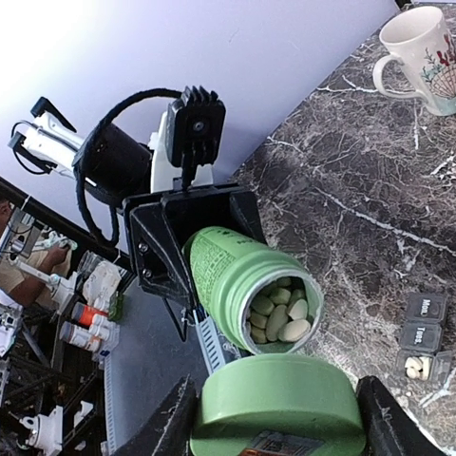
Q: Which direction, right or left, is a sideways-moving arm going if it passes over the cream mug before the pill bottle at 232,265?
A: left
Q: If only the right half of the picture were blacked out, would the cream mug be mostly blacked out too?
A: yes
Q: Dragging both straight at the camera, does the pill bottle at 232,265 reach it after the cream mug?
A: no
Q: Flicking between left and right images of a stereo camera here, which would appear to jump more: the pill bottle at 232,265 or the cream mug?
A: the pill bottle
